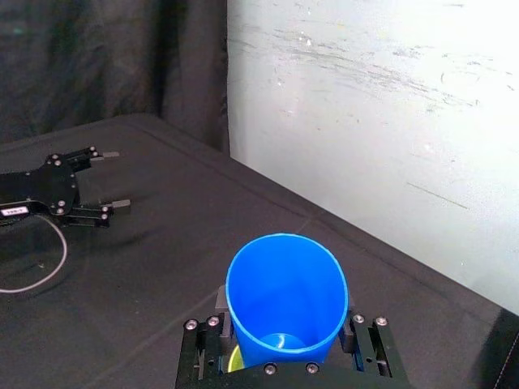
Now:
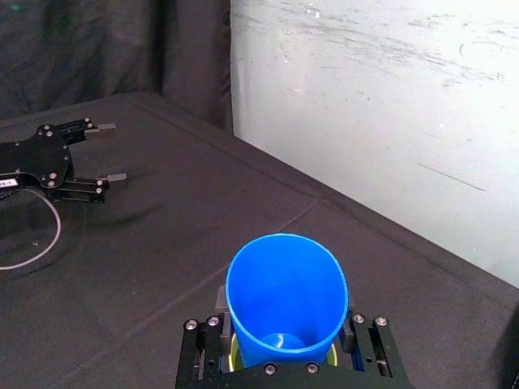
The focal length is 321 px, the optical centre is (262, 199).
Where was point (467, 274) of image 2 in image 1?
[450, 291]
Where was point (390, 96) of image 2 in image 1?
[378, 119]
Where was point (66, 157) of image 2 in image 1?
[73, 185]
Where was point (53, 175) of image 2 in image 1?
[62, 203]
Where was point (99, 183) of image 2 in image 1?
[104, 209]
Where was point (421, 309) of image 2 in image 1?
[407, 325]
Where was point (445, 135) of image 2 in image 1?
[431, 156]
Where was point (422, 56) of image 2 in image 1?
[406, 82]
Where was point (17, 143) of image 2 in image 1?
[28, 173]
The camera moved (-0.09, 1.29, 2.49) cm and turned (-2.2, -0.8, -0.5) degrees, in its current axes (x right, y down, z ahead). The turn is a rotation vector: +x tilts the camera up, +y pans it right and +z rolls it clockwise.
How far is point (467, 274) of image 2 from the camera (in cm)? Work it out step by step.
Same point in image 1: (450, 291)
Lens distortion: small
Without the rotation = (450, 291) rotated by (2.2, 0.8, 0.5) degrees = (453, 280)
Parallax in x = 453 - 467 = -14 px
Pixels from centre = 453 - 262 = 191 px
Depth = (focal length × move right - pixels from centre × move ahead) / parallax = (321 × (-0.09) - 191 × 2.49) / (-14) = (-28.89 - 475.59) / (-14) = -504.48 / (-14) = 36.0 cm
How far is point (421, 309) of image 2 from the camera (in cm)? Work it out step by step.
Same point in image 1: (407, 325)
Lens distortion: small
Without the rotation = (407, 325) rotated by (2.2, 0.8, 0.5) degrees = (409, 313)
Parallax in x = 409 - 421 = -12 px
Pixels from centre = 409 - 262 = 147 px
Depth = (focal length × move right - pixels from centre × move ahead) / parallax = (321 × (-0.09) - 147 × 2.49) / (-12) = (-28.89 - 366.03) / (-12) = -394.92 / (-12) = 32.9 cm
